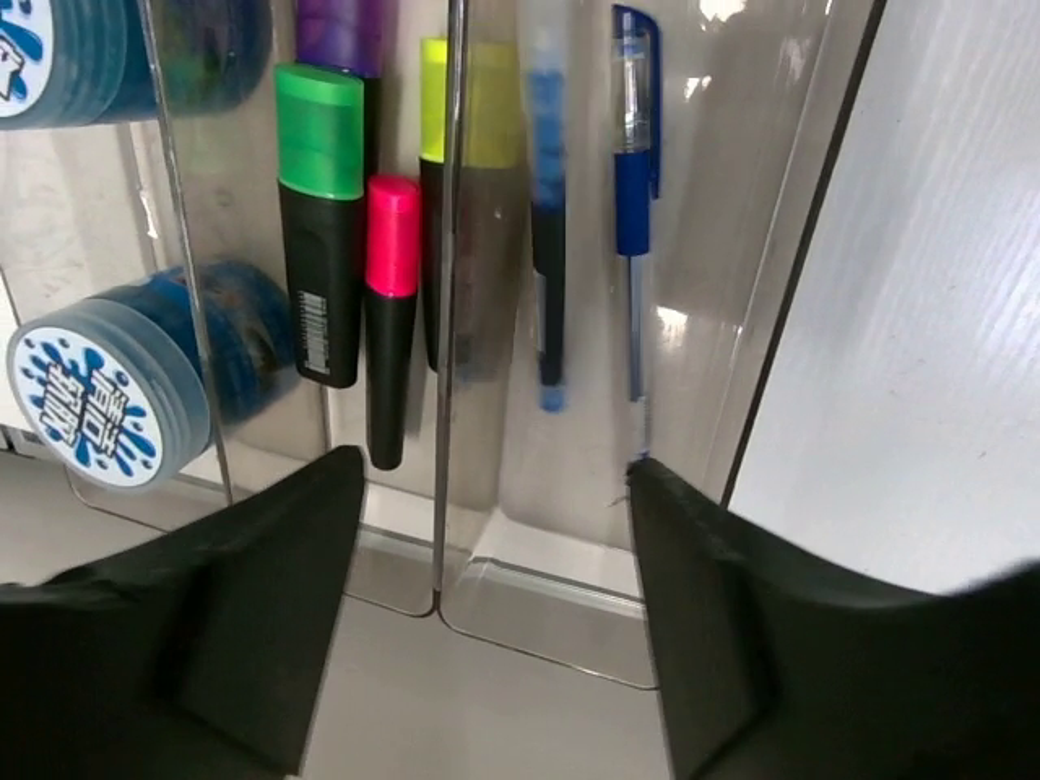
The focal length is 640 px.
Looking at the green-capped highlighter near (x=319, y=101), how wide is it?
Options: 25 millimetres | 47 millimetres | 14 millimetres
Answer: 25 millimetres
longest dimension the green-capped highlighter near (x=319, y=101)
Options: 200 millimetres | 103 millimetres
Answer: 103 millimetres
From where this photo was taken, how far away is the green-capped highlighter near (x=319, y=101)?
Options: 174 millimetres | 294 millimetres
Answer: 174 millimetres
